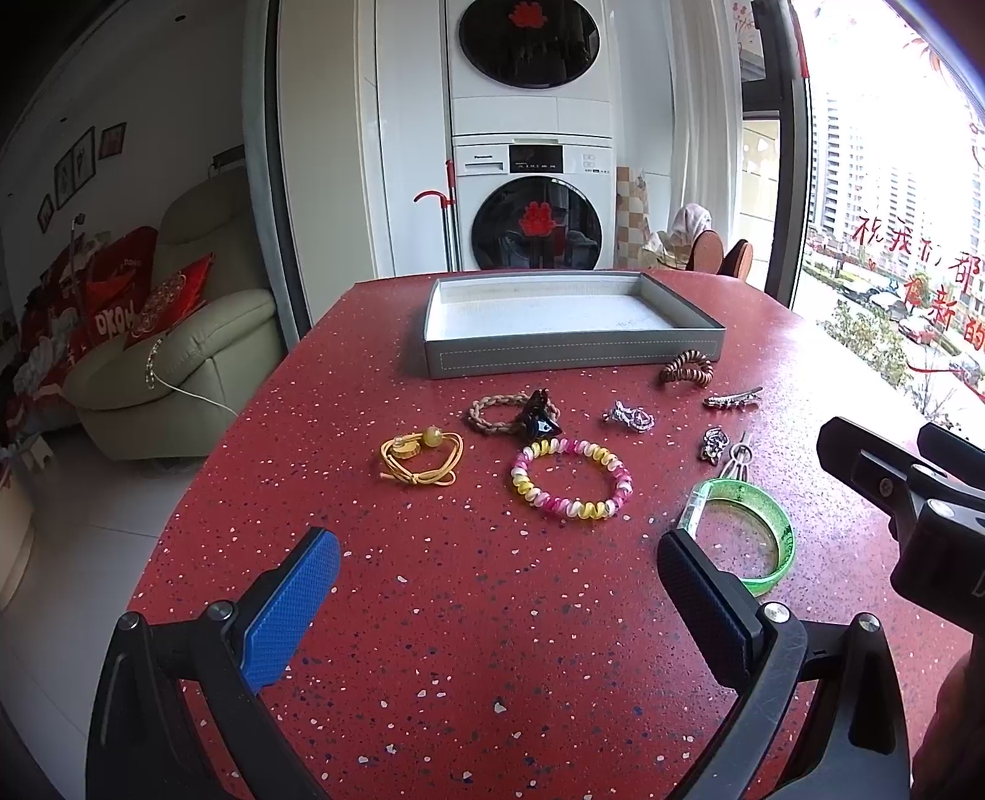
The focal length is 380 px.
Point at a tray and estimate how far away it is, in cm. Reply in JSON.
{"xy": [490, 323], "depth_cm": 42.4}
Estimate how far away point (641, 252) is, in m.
1.163
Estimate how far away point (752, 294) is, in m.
0.551
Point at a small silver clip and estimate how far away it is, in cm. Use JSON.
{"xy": [730, 401], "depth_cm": 27.6}
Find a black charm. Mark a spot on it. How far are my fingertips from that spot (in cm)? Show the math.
Where the fingertips would meet: at (496, 520), depth ~ 13.1 cm
Black charm: at (535, 418), depth ~ 24.9 cm
Forward = object depth - fingertip depth = 24.9 - 13.1 = 11.8 cm
Right of the fingertips ~ 2.6 cm
Down from the fingertips ~ -3.7 cm
Total distance = sqrt(forward**2 + right**2 + down**2) = sqrt(11.8**2 + 2.6**2 + (-3.7)**2) = 12.6 cm
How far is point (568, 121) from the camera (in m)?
1.047
